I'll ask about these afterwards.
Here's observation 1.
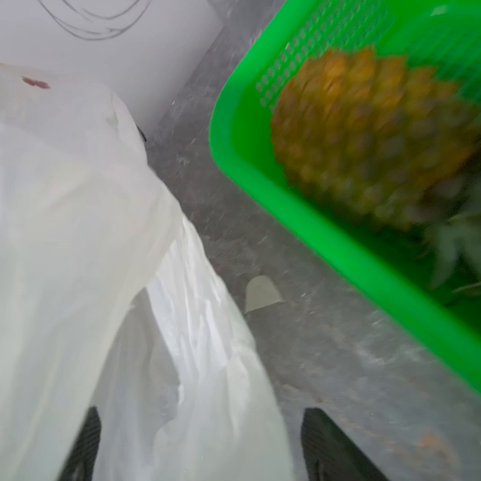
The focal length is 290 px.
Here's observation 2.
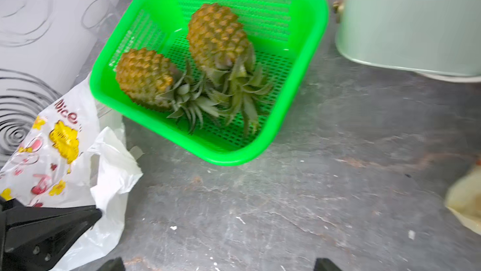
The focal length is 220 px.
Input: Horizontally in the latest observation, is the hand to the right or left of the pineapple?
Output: Right
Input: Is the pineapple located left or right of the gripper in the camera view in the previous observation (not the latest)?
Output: Right
